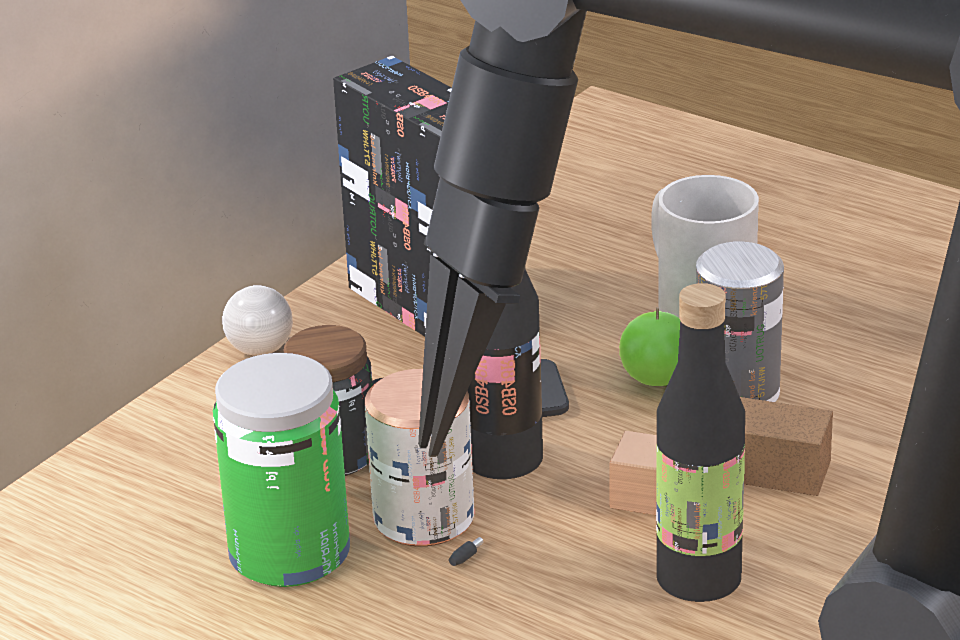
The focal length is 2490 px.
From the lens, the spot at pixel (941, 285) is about 1.28 meters away.
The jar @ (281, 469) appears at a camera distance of 1.70 meters.
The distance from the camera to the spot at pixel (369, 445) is 1.78 meters.
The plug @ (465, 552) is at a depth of 1.77 meters.
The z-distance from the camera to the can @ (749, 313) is 1.87 meters.
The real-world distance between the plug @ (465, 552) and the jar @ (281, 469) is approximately 0.16 meters.
